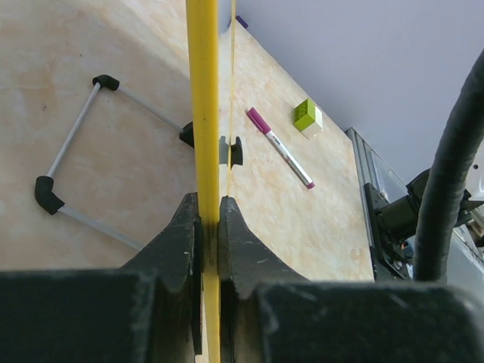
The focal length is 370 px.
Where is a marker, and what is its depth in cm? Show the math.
Location: (252, 113)
Edges: (249, 110), (311, 187)
Apparent size = √((311 − 249)² + (187 − 110)²) = 99 px
True size ≈ 14.1 cm
Distance from the camera = focal length × true size ÷ apparent size = 370 × 14.1 ÷ 99 = 52.7 cm
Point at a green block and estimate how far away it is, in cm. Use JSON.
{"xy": [305, 112], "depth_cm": 63.3}
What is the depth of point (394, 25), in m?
0.748
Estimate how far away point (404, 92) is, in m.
0.816
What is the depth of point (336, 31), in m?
0.778
